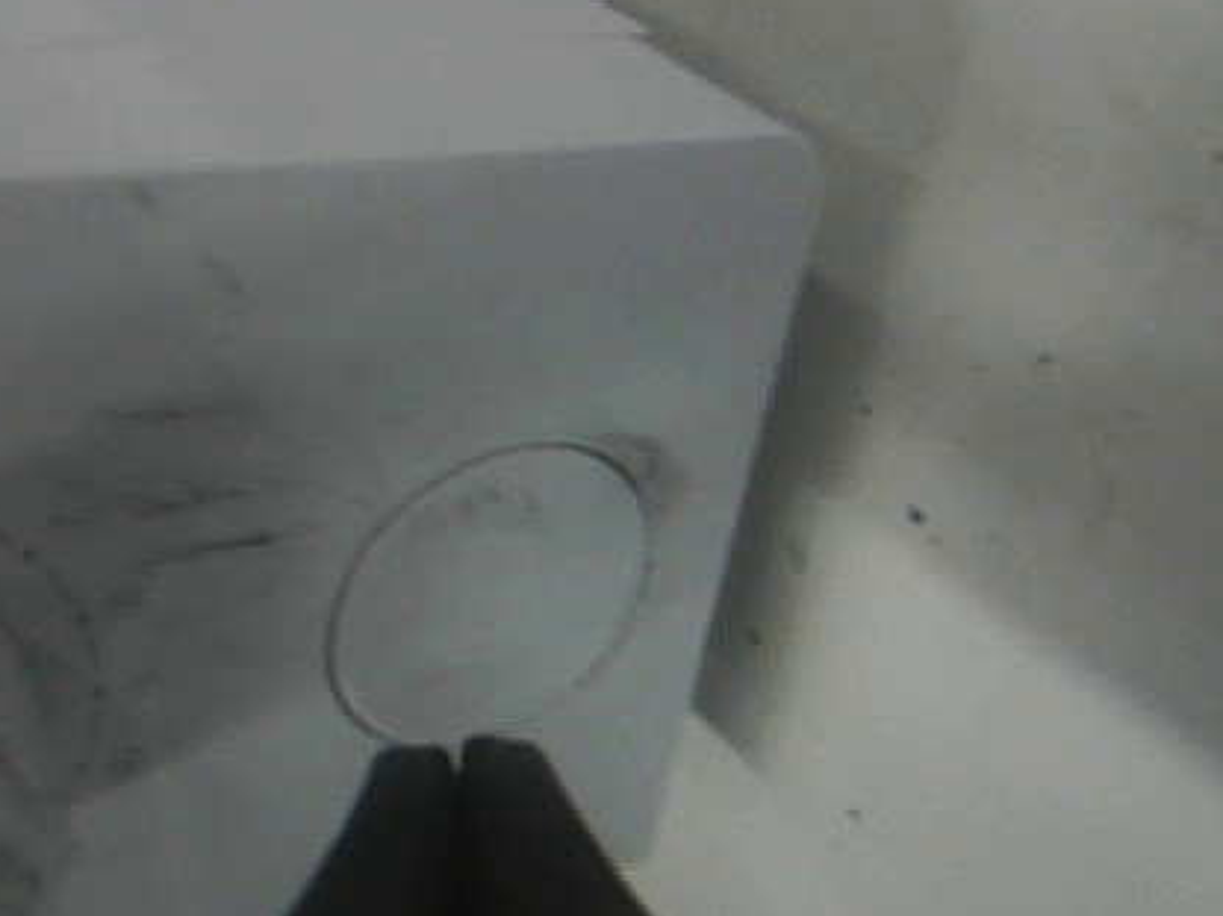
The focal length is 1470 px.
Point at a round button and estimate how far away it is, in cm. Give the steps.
Pixel: (490, 593)
Edges: (345, 705), (631, 487)
Size in the image = √((631 − 345)² + (705 − 487)²) = 360 px
Actual size ≈ 3.5 cm
Distance = focal length × actual size ÷ size in the image = 1470 × 3.5 ÷ 360 = 14.3 cm
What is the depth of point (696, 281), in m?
0.135
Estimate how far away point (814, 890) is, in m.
0.182
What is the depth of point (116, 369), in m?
0.112
